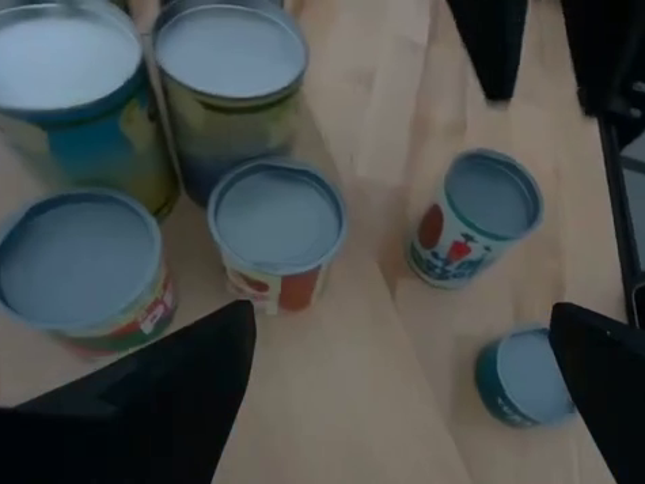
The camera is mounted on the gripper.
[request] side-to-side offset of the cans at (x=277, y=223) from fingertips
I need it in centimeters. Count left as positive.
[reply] 5.4
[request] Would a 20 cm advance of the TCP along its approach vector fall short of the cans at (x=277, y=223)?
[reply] no
